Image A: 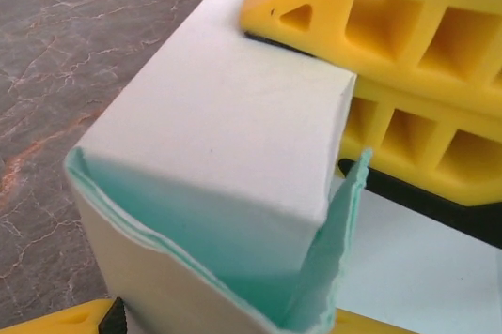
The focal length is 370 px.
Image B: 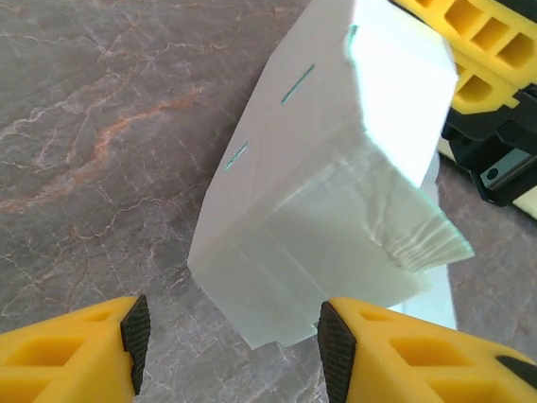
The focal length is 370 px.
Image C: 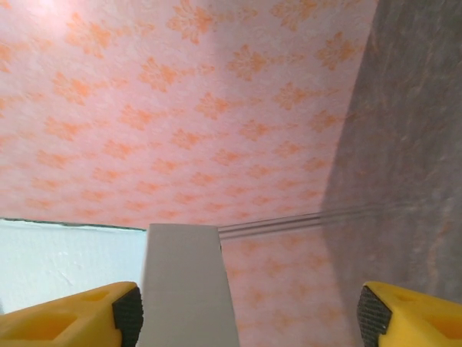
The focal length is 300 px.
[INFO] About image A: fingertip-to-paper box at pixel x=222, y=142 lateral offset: 0.3 centimetres to the right
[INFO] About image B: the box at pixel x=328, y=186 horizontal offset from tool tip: 2.5 centimetres to the right
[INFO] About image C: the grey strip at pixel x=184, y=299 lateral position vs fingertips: 2.9 centimetres to the left
